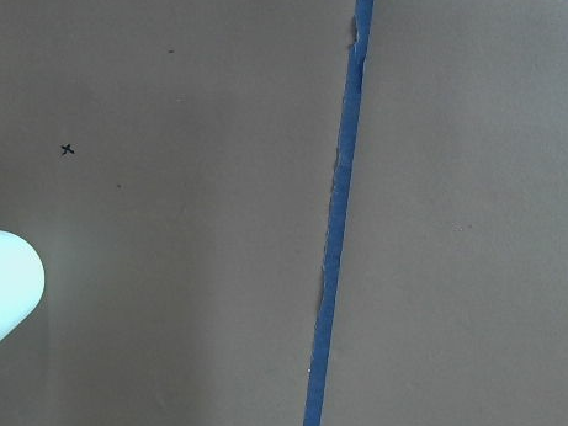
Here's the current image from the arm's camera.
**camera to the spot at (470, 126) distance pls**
34.1cm

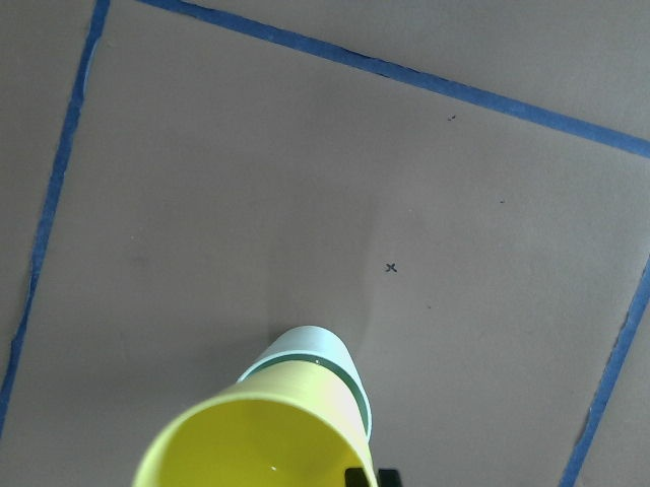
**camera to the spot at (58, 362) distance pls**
33.3cm

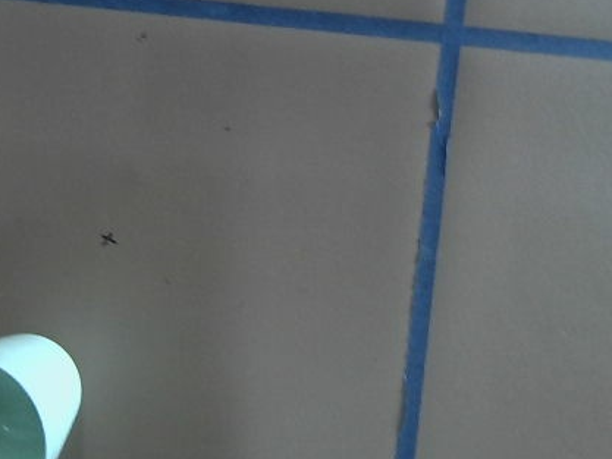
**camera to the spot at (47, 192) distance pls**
34.4cm

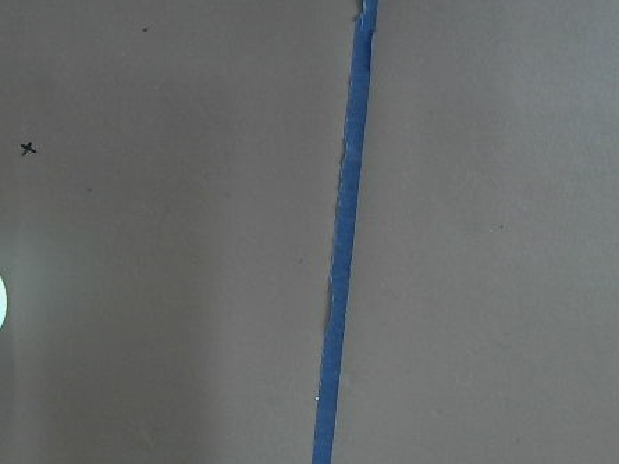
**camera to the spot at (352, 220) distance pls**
33.0cm

